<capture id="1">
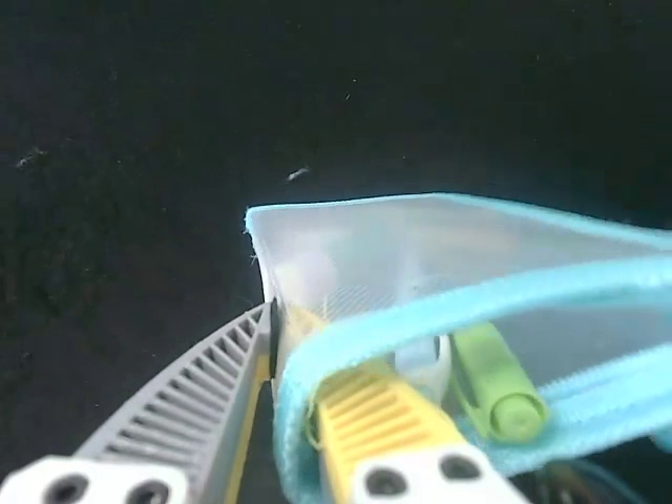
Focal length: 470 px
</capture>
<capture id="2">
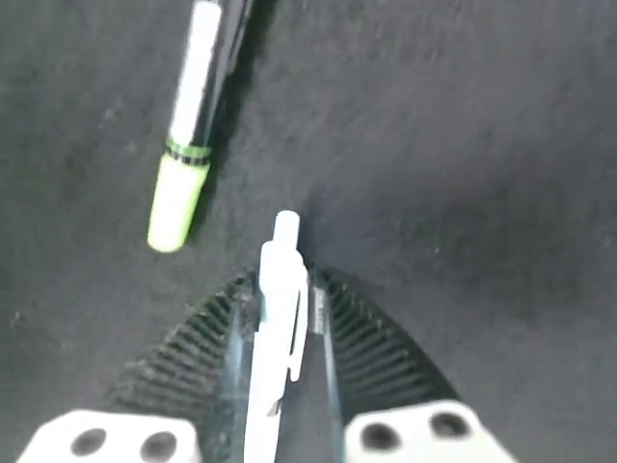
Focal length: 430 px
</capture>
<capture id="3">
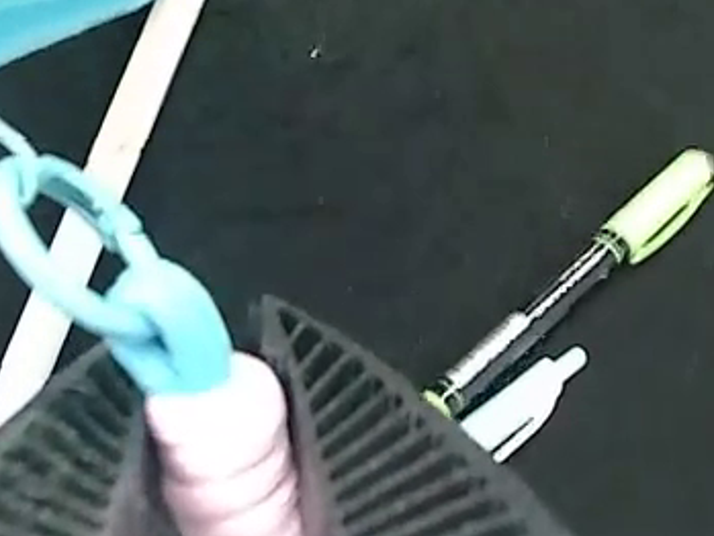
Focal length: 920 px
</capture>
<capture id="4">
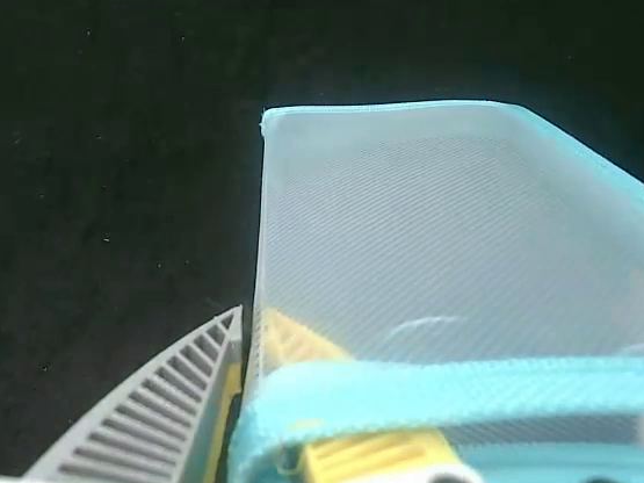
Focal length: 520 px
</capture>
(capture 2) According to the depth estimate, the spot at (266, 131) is 102 mm from the camera.
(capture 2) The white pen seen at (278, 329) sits 124 mm from the camera.
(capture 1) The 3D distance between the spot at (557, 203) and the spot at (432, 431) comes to 297 mm.
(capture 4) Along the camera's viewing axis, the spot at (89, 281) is 298 mm out.
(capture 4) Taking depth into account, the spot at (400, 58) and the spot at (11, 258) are 255 mm apart.
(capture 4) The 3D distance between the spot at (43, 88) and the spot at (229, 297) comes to 177 mm.
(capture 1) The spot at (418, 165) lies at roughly 367 mm from the camera.
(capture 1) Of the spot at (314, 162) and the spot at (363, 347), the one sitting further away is the spot at (314, 162).
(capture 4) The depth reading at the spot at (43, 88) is 324 mm.
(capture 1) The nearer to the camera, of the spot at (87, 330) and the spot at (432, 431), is the spot at (432, 431).
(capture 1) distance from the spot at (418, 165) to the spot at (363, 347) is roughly 284 mm
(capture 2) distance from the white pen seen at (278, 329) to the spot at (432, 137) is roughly 67 mm
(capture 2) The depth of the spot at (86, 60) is 96 mm.
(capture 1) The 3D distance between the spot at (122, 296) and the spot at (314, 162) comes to 178 mm.
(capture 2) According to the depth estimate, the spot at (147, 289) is 129 mm from the camera.
